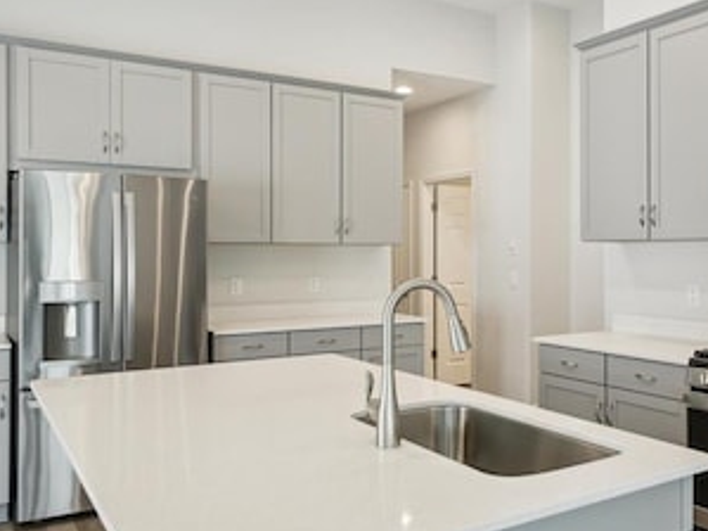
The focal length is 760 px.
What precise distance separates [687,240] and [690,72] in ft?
2.65

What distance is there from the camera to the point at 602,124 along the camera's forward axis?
3.79 metres

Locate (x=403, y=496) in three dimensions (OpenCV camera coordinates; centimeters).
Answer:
(9, 41, 135)

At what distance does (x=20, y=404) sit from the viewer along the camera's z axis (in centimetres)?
396

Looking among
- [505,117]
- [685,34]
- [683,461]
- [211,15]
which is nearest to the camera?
[683,461]

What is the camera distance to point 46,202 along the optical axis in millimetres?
3891

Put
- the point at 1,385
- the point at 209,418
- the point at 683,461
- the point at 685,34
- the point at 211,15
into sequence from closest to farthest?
the point at 683,461 → the point at 209,418 → the point at 685,34 → the point at 1,385 → the point at 211,15

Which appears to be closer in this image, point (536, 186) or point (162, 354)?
point (162, 354)

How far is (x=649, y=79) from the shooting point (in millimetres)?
3484

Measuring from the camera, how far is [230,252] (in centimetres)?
500

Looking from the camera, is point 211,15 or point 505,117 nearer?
point 211,15

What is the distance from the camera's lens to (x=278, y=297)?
5.19 meters

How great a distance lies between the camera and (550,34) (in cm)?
565

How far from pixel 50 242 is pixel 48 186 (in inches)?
10.8

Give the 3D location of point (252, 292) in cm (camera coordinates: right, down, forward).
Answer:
(-64, 17, 509)

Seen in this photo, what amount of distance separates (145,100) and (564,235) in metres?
3.13

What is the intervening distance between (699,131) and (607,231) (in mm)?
735

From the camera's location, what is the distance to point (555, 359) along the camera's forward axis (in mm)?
3737

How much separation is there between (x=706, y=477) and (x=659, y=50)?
1953 mm

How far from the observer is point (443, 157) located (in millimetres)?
6737

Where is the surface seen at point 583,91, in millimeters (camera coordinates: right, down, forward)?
(1237, -937, 3923)

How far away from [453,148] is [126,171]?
316 cm

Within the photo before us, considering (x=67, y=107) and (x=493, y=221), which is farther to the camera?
(x=493, y=221)
